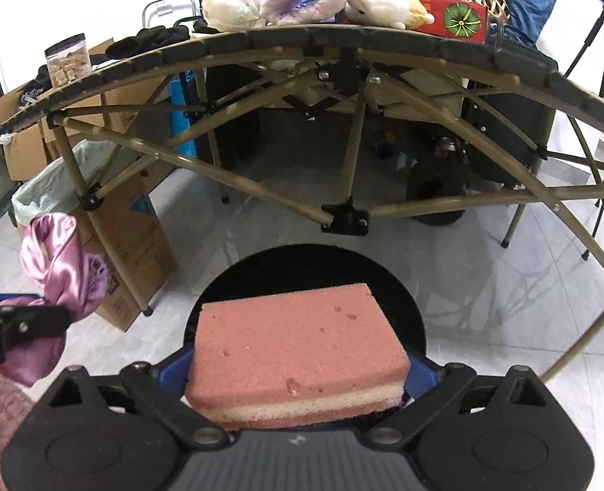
What's the depth to the surface at x=558, y=312? 54.1 cm.
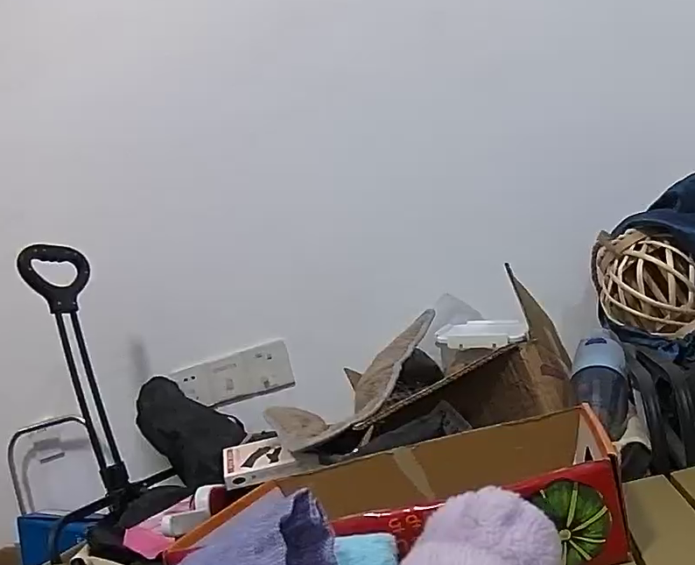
What's the depth to the surface at x=391, y=158? 123.3 cm.
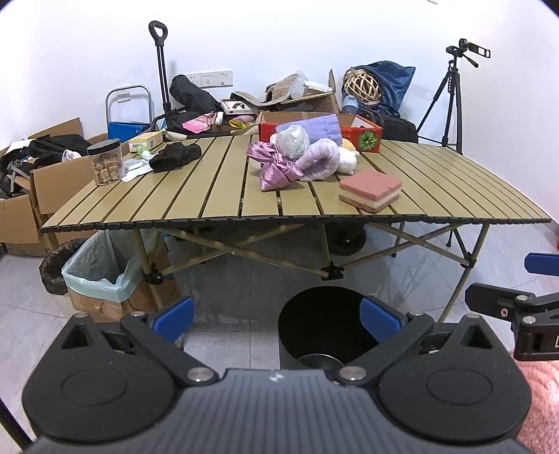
What's the depth to the surface at x=442, y=282? 92.8 cm.
